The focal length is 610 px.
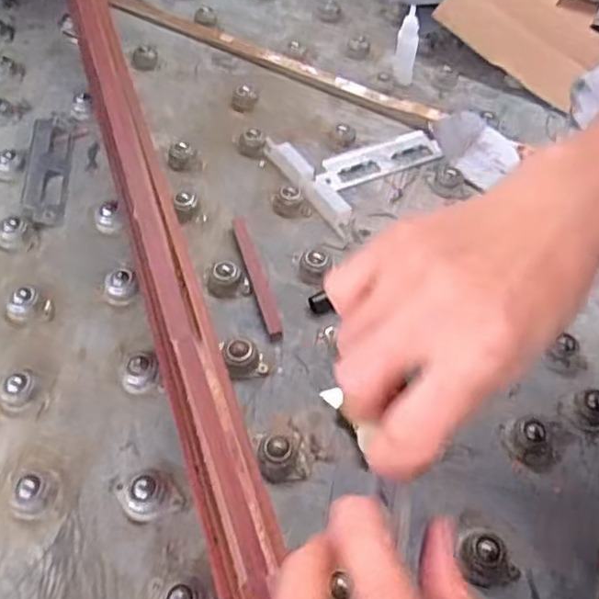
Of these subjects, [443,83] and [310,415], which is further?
[443,83]

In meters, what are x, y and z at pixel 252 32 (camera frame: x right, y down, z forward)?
(-0.058, -0.325, 0.714)

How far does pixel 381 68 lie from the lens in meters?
0.677

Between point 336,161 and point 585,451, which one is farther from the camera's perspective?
point 336,161

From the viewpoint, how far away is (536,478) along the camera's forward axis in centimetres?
42.7

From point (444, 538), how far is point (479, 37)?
23.13 inches

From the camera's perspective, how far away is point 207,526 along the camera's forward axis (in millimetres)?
325

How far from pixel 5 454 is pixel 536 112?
0.584m

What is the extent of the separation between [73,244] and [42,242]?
2.7 cm

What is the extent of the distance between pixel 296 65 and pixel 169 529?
1.583ft

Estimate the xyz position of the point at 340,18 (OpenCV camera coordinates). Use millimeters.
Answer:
(51, -349, 725)

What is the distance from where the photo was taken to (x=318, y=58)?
68.0 centimetres

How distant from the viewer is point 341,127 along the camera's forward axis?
1.944 ft

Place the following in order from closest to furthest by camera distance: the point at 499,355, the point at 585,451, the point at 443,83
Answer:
the point at 499,355
the point at 585,451
the point at 443,83

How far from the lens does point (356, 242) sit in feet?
1.764

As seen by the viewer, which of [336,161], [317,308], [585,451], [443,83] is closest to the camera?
[585,451]

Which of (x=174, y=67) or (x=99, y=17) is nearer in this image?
(x=99, y=17)

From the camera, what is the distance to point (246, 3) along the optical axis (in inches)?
29.14

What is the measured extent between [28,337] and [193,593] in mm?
227

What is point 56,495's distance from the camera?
0.413m

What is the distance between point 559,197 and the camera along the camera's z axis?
23.4cm

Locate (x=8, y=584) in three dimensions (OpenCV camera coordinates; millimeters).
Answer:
(-172, 167, 392)

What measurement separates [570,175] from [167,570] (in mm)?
323
